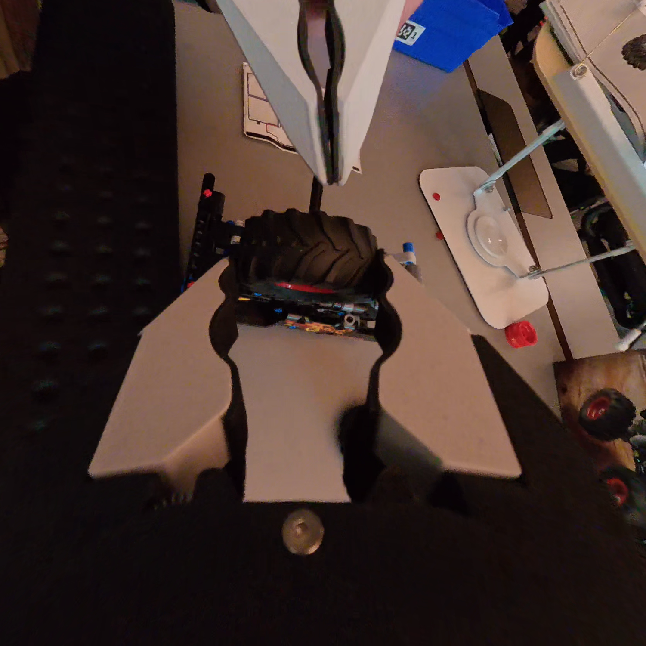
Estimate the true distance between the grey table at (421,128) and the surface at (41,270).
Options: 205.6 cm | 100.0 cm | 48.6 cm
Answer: 48.6 cm
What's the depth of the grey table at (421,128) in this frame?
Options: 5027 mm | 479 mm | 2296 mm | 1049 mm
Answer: 479 mm
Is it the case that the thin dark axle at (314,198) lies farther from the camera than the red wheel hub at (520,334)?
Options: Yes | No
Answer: No
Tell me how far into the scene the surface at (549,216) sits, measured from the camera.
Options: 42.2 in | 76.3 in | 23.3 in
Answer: 23.3 in
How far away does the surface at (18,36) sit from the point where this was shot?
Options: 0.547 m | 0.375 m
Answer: 0.547 m
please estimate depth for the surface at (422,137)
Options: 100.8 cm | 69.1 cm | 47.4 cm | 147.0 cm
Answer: 47.4 cm
